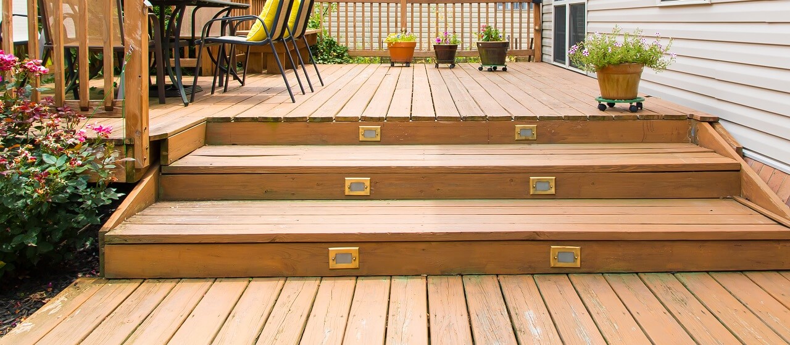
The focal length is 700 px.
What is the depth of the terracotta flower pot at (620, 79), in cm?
369.1
